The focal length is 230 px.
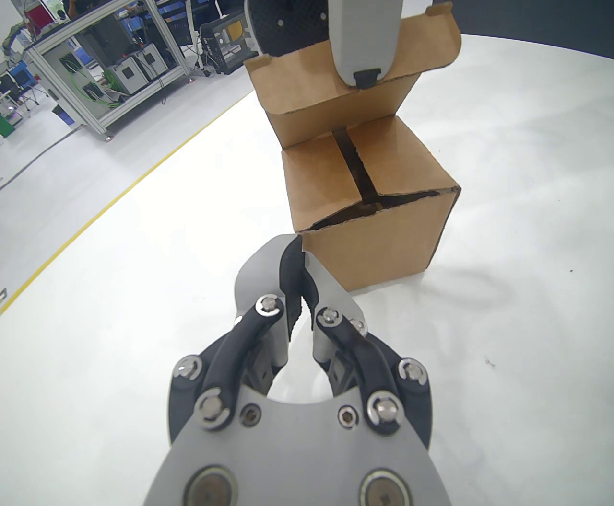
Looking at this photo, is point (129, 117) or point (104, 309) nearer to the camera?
point (104, 309)

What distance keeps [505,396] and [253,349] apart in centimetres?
15.1

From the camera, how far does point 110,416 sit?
17.2cm

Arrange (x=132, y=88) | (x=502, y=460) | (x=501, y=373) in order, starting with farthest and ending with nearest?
(x=132, y=88) > (x=501, y=373) > (x=502, y=460)

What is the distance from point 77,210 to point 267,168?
7.172 feet

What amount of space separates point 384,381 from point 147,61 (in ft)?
10.81

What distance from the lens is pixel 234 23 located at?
2212 millimetres

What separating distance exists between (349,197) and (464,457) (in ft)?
0.51

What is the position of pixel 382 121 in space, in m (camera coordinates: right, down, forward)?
(0.052, -0.084, 0.140)

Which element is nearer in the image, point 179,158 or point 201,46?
point 179,158

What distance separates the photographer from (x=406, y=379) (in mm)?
67

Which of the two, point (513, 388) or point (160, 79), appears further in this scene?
point (160, 79)

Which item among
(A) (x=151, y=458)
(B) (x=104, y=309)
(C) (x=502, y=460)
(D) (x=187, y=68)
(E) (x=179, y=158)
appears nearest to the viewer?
(C) (x=502, y=460)

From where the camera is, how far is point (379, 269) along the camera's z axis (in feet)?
0.52

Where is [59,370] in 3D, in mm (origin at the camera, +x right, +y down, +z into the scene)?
(-239, 114, 208)

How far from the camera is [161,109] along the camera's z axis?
2.28 m

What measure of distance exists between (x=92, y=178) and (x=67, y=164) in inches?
30.02

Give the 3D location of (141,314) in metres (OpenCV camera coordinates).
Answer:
(-0.156, 0.057, 0.220)

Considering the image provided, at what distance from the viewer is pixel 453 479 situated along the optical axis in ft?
0.36

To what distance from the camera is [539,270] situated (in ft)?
0.50

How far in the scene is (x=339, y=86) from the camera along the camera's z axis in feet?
0.32

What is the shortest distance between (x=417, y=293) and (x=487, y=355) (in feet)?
0.18

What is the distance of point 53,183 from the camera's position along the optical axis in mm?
2077
